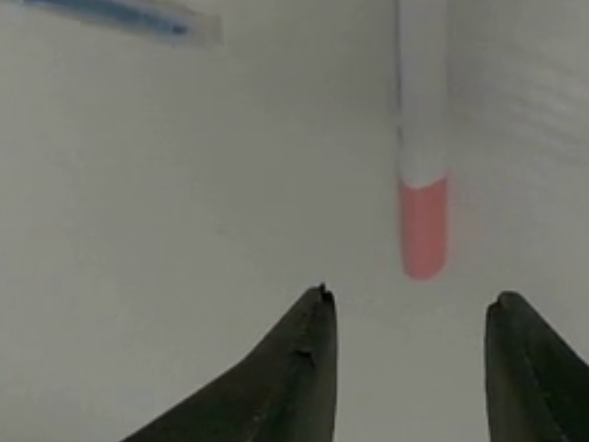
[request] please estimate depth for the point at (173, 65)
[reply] about 25.3 cm
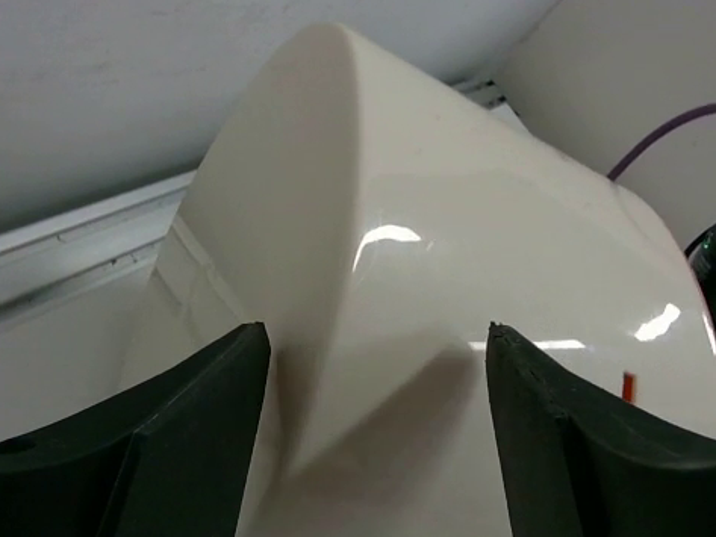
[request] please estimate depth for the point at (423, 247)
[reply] about 15.5 cm
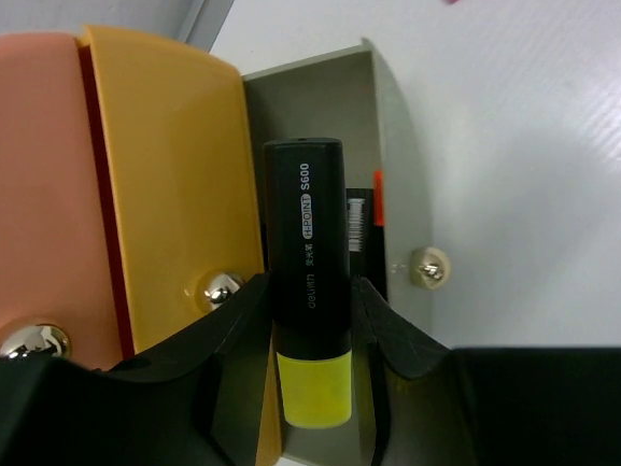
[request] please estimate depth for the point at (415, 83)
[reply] about 26.5 cm
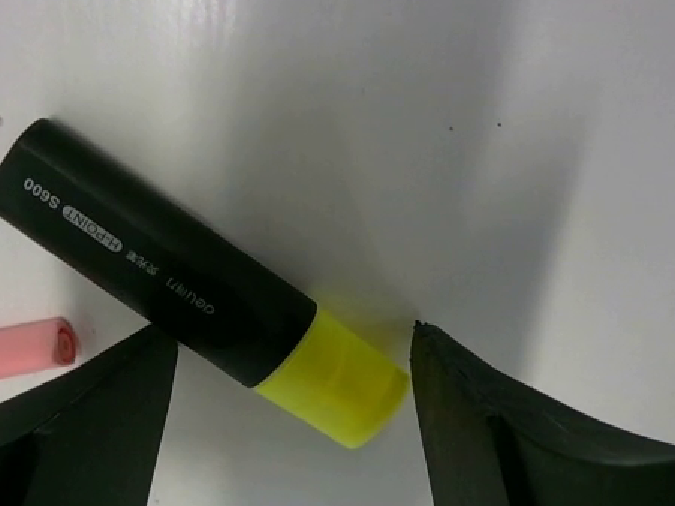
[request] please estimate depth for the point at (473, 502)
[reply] about 9.4 cm
